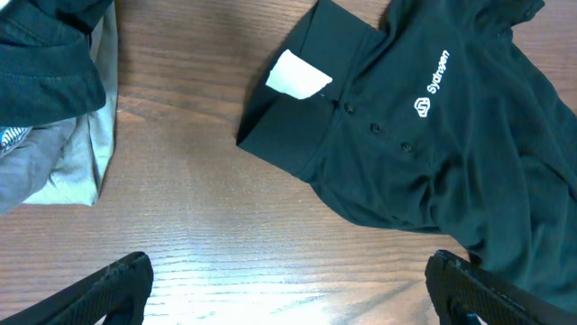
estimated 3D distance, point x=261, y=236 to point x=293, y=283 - 5.8cm.
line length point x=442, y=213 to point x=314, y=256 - 15.4cm.
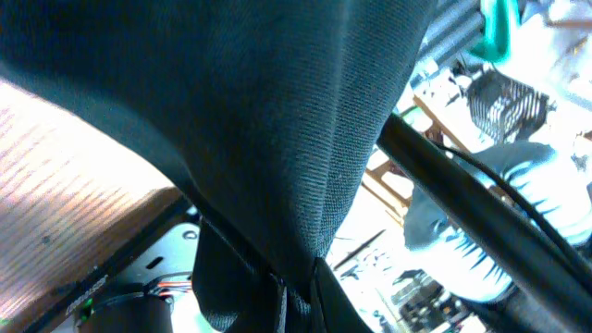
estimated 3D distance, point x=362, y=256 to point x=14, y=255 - 231.2cm.
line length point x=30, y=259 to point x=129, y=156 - 10.9cm.
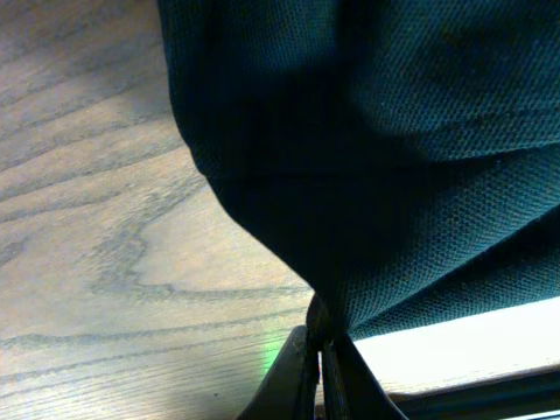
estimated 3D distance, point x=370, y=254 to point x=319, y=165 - 2.7cm.
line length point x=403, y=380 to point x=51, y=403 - 21.3cm.
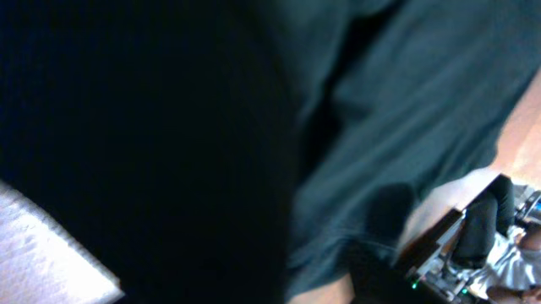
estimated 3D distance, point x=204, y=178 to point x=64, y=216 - 4.9cm.
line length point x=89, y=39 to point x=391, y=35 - 15.1cm.
